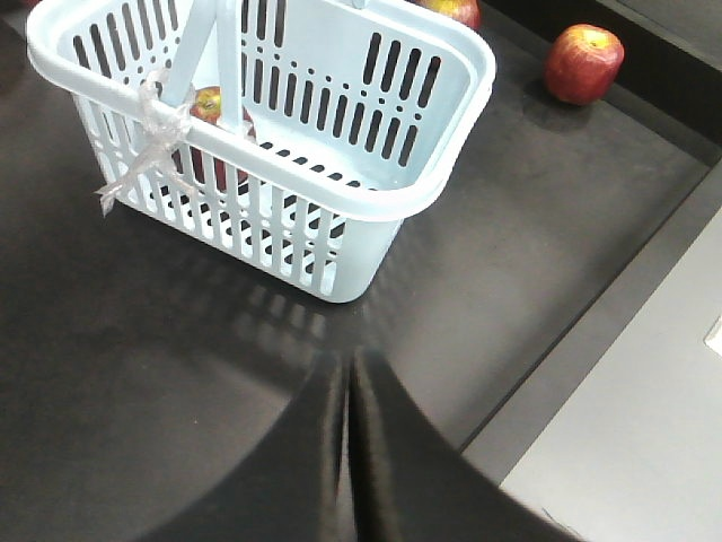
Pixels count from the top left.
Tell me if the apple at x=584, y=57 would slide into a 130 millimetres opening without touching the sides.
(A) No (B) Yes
(B)
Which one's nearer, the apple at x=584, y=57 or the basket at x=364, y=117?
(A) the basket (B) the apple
(A)
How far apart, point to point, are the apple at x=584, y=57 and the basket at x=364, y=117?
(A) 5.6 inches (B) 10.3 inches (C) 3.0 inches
(B)
